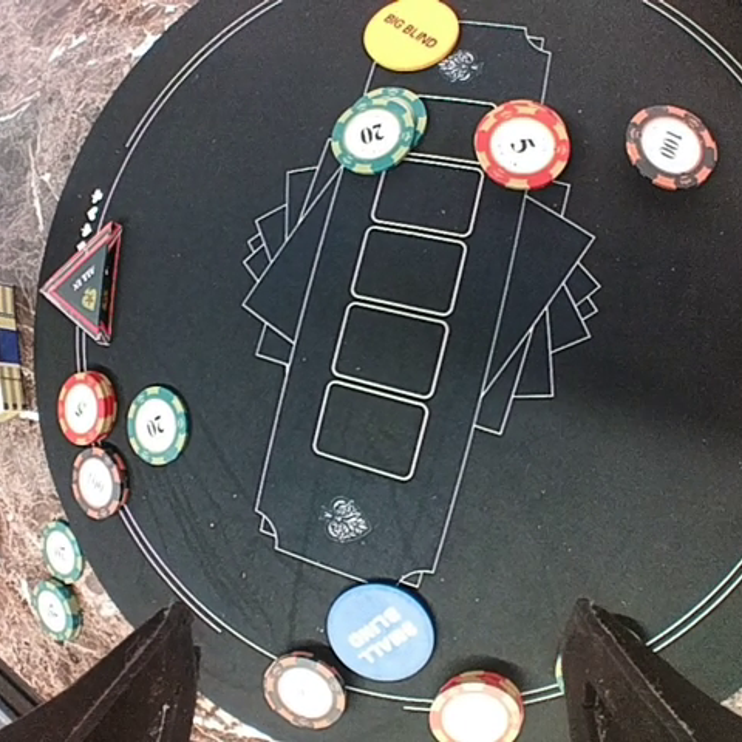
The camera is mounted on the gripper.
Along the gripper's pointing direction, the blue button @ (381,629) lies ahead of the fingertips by 8 centimeters.
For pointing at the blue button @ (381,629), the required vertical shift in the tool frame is down.
